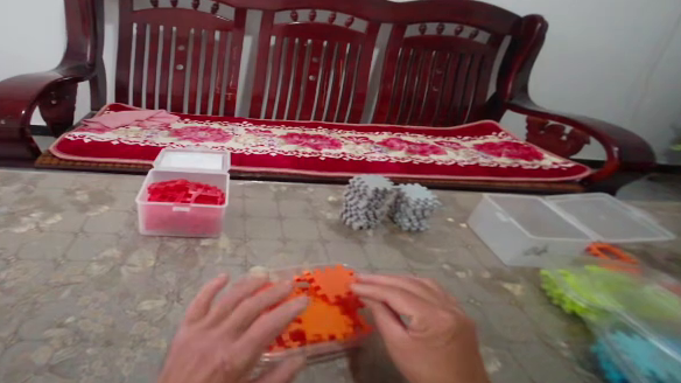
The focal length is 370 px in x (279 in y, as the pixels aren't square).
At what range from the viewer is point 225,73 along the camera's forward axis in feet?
4.00

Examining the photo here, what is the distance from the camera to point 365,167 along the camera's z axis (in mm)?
1070

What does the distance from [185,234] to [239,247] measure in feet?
0.26

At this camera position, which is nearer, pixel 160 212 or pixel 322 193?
pixel 160 212

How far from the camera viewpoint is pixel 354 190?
60.8cm

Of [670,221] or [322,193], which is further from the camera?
[670,221]

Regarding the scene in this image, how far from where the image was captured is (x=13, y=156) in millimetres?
738

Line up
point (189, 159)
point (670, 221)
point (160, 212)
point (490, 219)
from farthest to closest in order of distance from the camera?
point (670, 221), point (490, 219), point (189, 159), point (160, 212)

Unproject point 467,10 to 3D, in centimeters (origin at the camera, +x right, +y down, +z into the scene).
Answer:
(47.4, -89.5, 135.1)

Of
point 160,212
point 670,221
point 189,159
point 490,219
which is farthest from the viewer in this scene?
point 670,221

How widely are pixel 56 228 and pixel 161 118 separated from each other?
2.729 feet

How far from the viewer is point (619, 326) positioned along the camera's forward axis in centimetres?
51.1

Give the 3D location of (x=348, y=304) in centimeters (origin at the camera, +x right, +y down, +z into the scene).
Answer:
(0.3, 15.2, 43.8)

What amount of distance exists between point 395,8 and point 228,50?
64.3 cm

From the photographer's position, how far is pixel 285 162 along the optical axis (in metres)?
0.96

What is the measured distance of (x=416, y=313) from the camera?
1.164 ft

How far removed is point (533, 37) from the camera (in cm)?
145.5

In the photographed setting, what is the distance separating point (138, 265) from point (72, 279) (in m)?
0.07

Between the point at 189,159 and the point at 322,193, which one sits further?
the point at 322,193

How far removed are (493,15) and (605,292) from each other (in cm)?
132.9

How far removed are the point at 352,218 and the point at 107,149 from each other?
2.302 feet

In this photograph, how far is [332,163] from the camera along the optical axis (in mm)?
1028

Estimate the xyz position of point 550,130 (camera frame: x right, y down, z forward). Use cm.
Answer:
(74.1, -31.0, 149.3)
